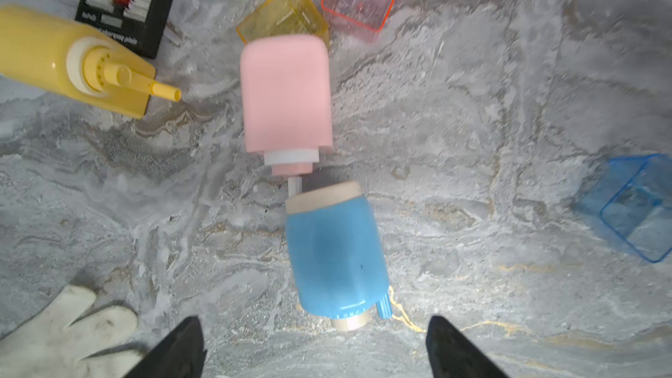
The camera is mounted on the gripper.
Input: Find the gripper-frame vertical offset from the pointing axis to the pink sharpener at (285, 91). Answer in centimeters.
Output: Up by 5.9 centimeters
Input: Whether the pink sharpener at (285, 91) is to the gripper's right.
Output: No
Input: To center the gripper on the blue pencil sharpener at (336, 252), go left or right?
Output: Right
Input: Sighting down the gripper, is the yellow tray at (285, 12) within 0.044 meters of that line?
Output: No
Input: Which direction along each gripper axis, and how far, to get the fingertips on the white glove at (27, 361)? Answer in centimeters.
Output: Left by 25.9 centimeters; down by 16.1 centimeters; forward by 8.7 centimeters
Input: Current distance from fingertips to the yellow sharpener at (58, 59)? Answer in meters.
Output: 0.207 meters
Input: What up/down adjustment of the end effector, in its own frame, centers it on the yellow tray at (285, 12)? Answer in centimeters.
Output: Up by 10.1 centimeters
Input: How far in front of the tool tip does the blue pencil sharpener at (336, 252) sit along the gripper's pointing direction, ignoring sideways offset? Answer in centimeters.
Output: 5.3 centimeters
